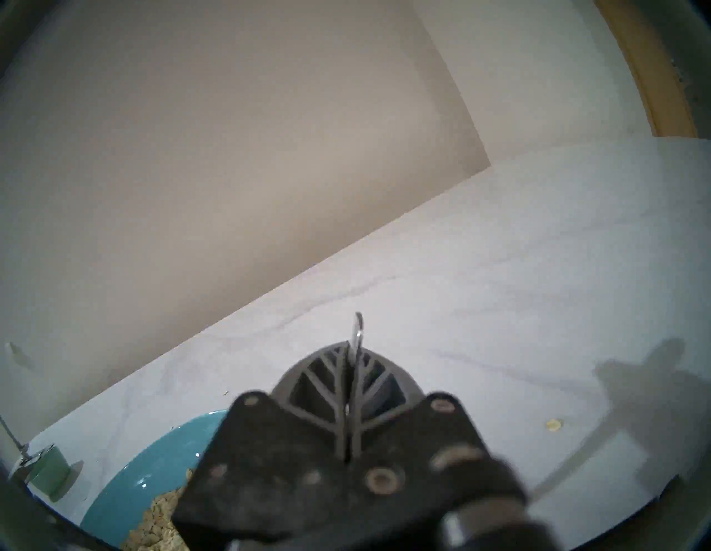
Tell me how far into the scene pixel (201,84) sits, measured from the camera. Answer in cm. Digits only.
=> 71.2
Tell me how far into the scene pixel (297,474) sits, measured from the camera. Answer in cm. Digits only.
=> 5.1
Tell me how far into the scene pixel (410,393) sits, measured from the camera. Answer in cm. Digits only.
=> 8.3
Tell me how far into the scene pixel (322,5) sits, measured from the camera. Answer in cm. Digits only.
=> 69.8
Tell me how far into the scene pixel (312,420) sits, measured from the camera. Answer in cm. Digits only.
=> 7.0
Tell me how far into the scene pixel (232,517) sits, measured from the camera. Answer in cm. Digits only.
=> 3.9
